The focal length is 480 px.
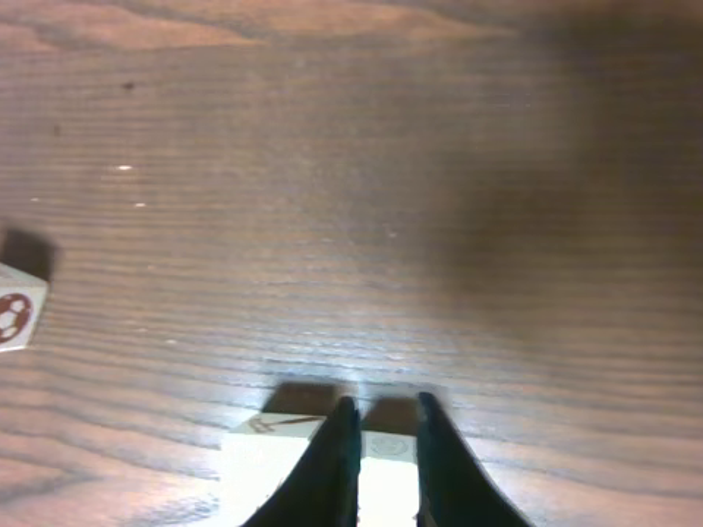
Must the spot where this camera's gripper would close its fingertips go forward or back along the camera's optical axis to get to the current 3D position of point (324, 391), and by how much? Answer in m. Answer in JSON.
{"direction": "forward", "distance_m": 0.088}

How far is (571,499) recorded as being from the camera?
0.163 m

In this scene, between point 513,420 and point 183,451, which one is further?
point 183,451

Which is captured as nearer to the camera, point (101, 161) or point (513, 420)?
point (513, 420)

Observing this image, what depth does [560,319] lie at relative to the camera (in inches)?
6.60

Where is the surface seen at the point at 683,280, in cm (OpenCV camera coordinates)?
(11.7, 0.6, 16.0)

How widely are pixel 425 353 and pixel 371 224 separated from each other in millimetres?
53

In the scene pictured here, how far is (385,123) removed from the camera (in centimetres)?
18.5

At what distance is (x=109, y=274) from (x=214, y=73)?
0.310 feet

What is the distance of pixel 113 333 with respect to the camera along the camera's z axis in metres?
0.201

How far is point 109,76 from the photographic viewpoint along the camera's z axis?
21.0 cm

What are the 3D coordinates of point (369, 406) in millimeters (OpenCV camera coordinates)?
(7, 54, 179)

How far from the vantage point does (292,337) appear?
0.186m

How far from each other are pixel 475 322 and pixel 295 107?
110 millimetres

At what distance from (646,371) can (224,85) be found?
7.71 inches

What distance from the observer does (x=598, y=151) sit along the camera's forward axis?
0.169 m

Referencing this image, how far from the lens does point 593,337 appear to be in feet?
0.542

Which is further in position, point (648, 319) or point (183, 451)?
point (183, 451)

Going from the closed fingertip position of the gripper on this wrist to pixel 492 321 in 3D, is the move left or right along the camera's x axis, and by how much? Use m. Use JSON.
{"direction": "right", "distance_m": 0.047}

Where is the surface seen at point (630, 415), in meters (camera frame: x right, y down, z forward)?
(0.098, 0.053, 0.161)

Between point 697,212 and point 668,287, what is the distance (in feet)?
0.094

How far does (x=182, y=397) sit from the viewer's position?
193 mm

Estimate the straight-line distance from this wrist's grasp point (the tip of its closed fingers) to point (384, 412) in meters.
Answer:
0.086

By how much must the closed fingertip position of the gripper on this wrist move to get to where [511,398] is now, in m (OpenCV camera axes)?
(0.053, 0.015, 0.074)

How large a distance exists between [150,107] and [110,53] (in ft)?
0.106
